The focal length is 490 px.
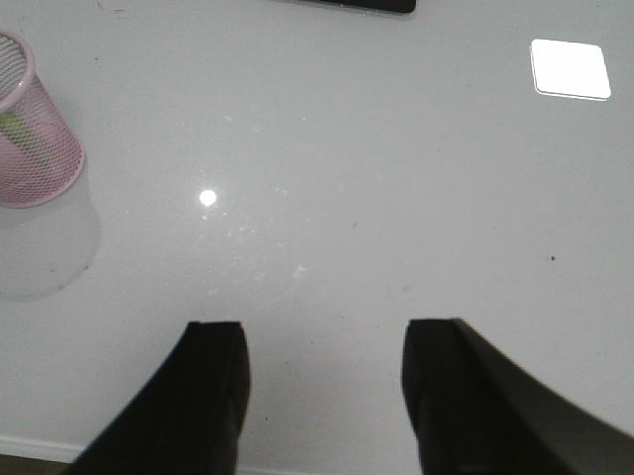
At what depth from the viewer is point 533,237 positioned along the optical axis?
14.97 inches

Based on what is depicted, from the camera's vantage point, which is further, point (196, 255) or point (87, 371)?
point (196, 255)

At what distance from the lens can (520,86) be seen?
45.7 centimetres

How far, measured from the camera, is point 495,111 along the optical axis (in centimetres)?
44.1

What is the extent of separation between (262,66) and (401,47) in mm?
138

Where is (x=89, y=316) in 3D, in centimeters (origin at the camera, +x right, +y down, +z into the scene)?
(-15.5, 6.2, 34.0)

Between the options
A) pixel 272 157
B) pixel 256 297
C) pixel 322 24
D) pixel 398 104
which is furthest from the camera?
pixel 322 24

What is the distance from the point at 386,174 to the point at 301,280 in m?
0.12

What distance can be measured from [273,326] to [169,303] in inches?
2.98

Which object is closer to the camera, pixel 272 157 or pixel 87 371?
pixel 87 371

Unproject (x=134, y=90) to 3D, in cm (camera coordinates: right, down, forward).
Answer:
(-16.1, -12.2, 44.1)

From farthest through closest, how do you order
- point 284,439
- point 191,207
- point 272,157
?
point 272,157, point 191,207, point 284,439

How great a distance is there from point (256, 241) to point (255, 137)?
101 mm

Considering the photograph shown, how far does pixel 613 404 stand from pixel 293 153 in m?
0.29

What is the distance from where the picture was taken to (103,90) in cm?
43.9

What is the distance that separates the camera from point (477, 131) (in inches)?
16.92

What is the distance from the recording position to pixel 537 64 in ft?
1.55

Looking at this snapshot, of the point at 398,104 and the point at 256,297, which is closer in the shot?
the point at 256,297

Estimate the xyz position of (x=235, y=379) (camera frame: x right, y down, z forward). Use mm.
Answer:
(-16, 31, 98)

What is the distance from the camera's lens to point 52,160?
363mm

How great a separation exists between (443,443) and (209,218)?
321 mm

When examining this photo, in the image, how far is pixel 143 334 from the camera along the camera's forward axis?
33.5 cm

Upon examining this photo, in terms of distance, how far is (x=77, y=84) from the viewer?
44.2 cm
